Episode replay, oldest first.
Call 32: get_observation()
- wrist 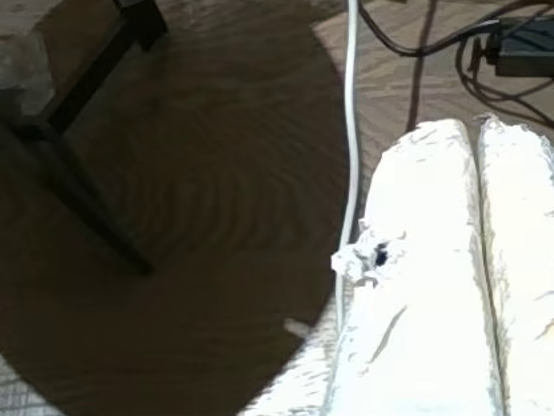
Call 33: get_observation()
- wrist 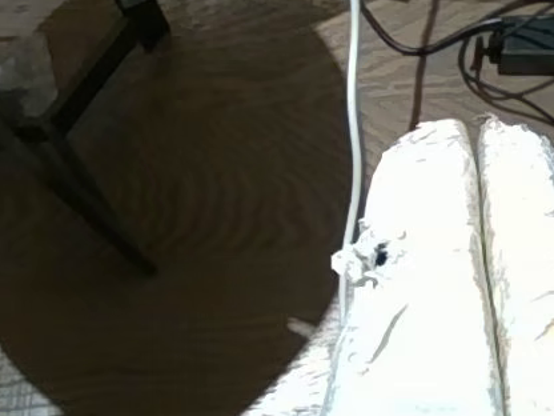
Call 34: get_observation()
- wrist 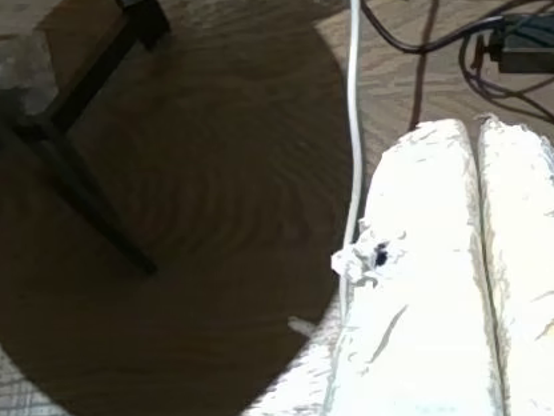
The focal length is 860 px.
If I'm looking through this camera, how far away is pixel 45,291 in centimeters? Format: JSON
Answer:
{"result_cm": 81.0}
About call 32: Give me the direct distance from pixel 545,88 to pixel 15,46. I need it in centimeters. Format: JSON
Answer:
{"result_cm": 52.6}
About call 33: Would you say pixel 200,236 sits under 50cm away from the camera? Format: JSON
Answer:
{"result": false}
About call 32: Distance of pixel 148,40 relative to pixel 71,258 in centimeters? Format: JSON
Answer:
{"result_cm": 21.8}
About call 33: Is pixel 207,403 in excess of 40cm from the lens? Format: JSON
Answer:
{"result": true}
